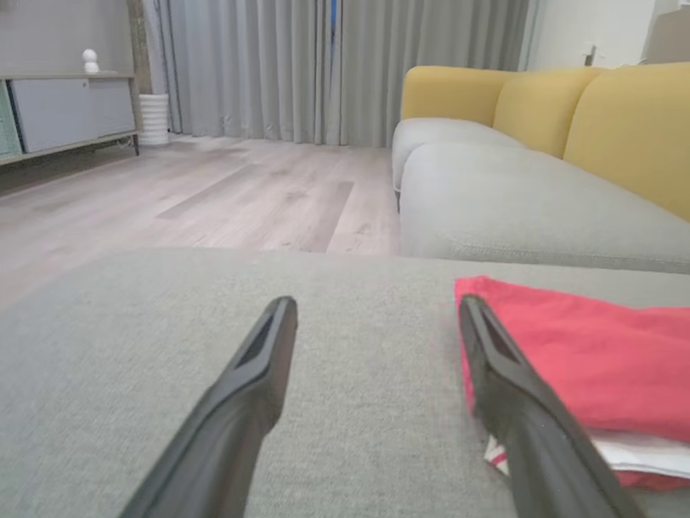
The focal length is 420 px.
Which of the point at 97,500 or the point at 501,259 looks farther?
the point at 501,259

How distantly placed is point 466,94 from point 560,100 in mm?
1084

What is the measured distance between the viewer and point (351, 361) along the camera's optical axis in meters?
0.284

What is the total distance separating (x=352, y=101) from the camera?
3.569m

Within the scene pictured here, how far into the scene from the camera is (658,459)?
0.189 metres

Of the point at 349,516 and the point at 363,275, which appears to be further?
the point at 363,275

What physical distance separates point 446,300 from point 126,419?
0.256 metres

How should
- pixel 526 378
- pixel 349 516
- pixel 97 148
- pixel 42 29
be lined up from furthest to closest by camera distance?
pixel 97 148 → pixel 42 29 → pixel 349 516 → pixel 526 378

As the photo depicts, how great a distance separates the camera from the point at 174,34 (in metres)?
3.536

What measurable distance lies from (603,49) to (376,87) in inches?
75.86

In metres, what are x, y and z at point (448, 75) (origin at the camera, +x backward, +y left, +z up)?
(-2.599, -0.652, 1.157)

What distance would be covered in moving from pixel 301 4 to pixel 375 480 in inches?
149.81

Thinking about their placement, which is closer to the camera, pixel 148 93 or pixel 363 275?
pixel 363 275

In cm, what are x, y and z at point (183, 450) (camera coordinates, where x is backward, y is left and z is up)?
(-6.3, 2.4, -2.9)

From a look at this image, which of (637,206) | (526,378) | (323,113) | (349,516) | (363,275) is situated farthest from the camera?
(323,113)

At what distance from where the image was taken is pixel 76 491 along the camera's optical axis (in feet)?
0.659

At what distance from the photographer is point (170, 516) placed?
5.3cm

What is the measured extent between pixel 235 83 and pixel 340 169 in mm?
1565

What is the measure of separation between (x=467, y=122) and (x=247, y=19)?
2129 millimetres

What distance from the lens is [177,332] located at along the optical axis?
12.71 inches

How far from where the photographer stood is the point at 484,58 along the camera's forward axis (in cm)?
331.1

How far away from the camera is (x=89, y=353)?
30.1 cm

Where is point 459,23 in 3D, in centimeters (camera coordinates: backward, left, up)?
(-324.6, -90.2, 185.9)
